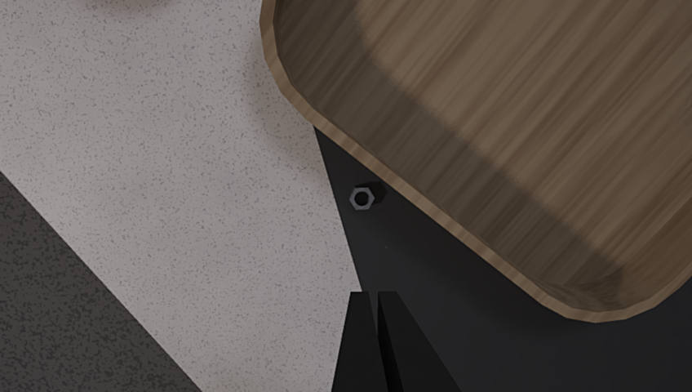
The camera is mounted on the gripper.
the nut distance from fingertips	5.6 in
